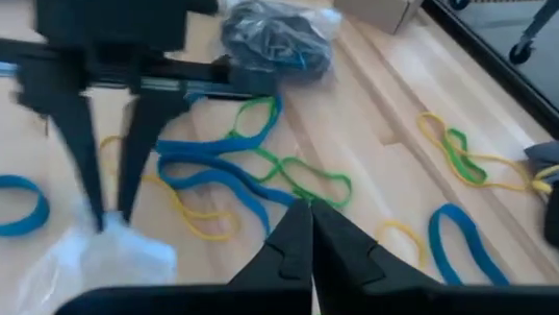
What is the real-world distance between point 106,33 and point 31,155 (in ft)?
0.666

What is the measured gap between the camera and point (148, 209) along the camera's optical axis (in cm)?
27.3

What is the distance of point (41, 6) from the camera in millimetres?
143

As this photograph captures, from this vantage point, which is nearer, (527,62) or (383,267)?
(383,267)

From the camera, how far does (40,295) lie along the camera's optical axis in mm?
221

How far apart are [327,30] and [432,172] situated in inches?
9.27

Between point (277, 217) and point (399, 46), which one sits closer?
point (277, 217)

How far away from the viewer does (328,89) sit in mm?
397

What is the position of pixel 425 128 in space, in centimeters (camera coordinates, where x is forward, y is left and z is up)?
(38.1, -16.5, 3.2)

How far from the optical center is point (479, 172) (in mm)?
353

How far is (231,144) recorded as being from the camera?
31.7cm

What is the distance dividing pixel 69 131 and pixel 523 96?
1.654ft

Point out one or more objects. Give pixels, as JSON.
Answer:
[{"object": "thin floppy rubber bands", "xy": [231, 175]}]

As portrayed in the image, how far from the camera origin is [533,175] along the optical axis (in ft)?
1.172

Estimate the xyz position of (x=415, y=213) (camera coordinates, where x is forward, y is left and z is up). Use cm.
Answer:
(31.0, -12.6, -5.2)

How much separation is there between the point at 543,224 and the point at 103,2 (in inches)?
15.80

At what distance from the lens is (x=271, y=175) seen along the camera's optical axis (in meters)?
0.310
